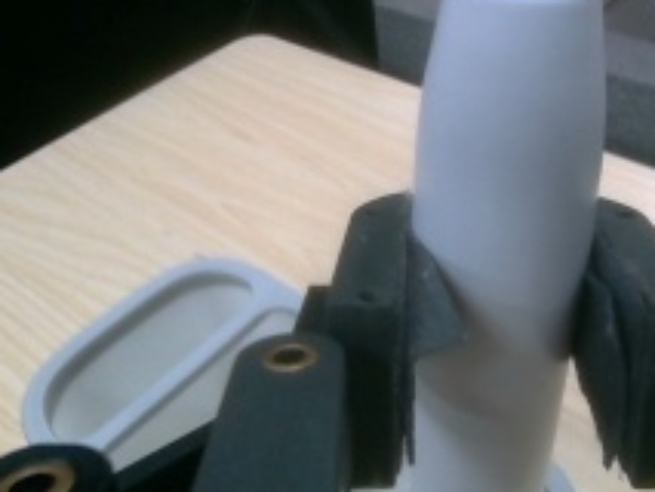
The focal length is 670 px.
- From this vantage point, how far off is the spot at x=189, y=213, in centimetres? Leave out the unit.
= 42.3
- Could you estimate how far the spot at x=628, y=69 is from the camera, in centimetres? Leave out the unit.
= 159.9
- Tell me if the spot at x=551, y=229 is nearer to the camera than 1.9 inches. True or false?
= false
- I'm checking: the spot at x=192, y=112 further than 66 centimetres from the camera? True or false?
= false
